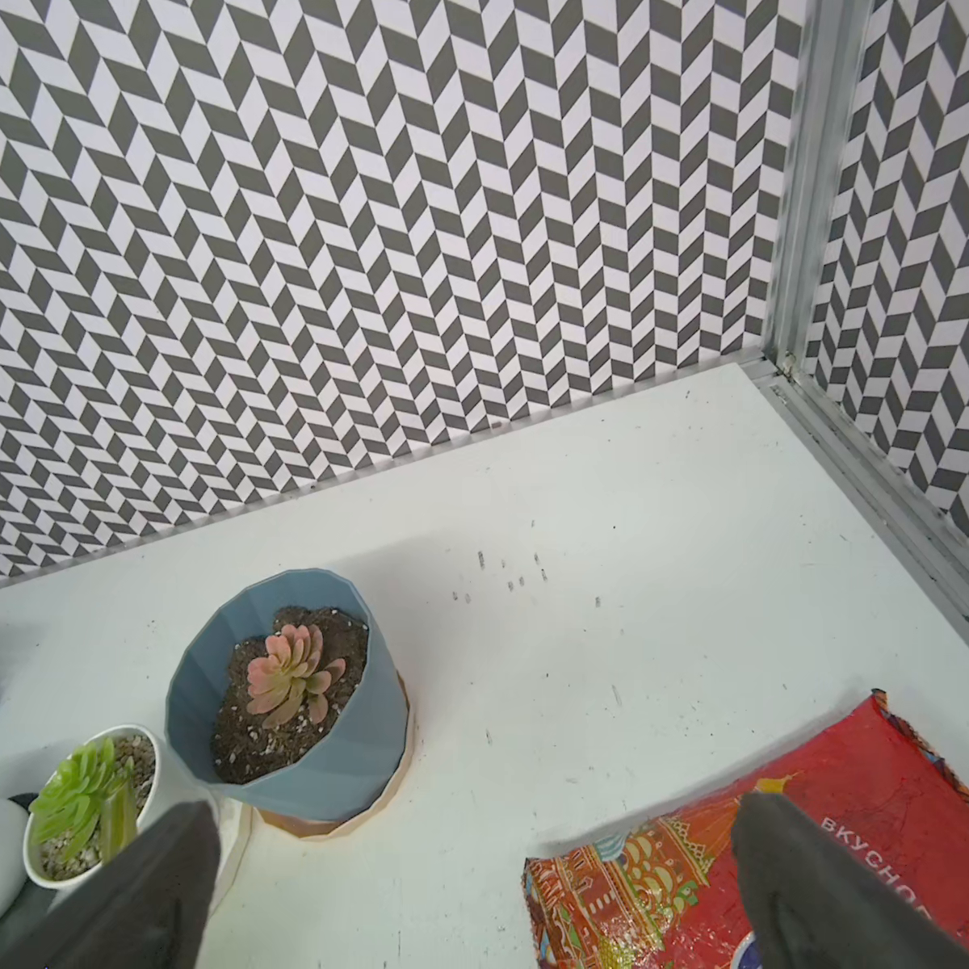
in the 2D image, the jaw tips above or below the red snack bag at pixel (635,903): above
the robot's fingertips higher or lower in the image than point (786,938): higher
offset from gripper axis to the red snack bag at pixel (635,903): right: 0.101m, then down: 0.209m
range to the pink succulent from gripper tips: 0.252m
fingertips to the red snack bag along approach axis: 0.103m
